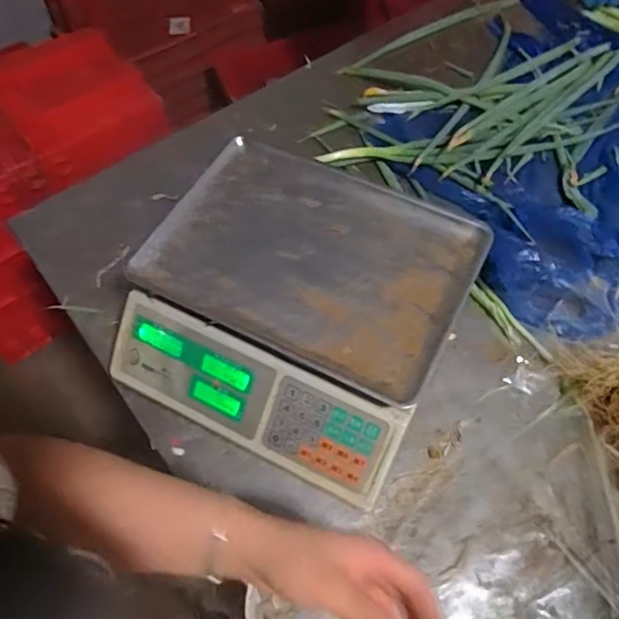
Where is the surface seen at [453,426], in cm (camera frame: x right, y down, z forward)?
(16.4, 13.3, 63.2)

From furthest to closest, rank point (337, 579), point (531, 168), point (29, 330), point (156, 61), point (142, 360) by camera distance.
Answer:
point (156, 61), point (29, 330), point (531, 168), point (142, 360), point (337, 579)

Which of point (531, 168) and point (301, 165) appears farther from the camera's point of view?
point (531, 168)

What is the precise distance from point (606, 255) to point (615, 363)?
5.98 inches

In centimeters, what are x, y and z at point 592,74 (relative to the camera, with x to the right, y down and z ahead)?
(46.8, -38.9, 91.9)

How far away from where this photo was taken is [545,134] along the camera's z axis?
33.03 inches

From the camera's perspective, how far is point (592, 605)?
530 millimetres

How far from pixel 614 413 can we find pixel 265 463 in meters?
0.387

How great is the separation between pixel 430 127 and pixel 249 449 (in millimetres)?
591

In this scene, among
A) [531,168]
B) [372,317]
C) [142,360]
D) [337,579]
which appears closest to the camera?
[337,579]

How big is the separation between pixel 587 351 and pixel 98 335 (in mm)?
608

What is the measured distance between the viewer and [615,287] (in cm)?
70.8

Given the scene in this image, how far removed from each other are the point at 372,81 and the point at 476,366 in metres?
0.528

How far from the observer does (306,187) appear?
659 millimetres

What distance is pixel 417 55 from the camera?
1.000 meters

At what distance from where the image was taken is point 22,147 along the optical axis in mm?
1202

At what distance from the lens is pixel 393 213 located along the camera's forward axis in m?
0.635

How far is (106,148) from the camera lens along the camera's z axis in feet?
4.117

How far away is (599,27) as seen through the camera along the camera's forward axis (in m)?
0.974

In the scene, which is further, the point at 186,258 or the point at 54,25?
the point at 54,25

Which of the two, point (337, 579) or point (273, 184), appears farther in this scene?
point (273, 184)

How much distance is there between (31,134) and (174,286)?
0.914 meters

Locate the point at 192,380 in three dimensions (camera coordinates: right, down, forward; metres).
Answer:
(-0.128, 0.078, 0.611)
